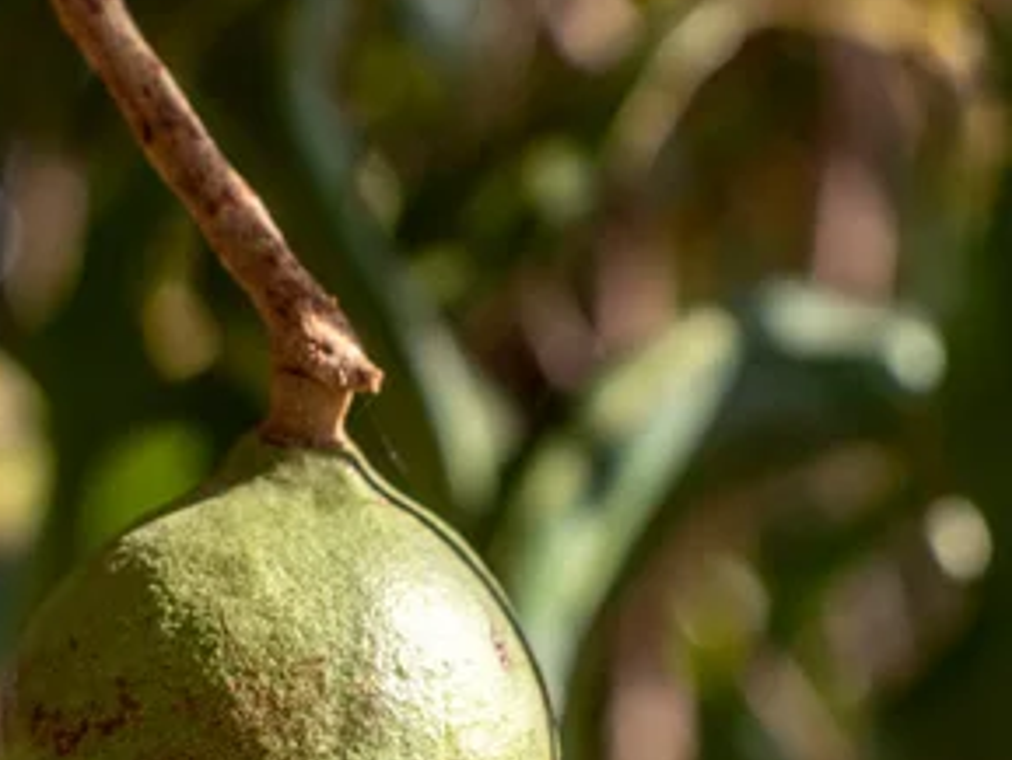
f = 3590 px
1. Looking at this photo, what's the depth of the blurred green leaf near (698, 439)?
26.9 cm.
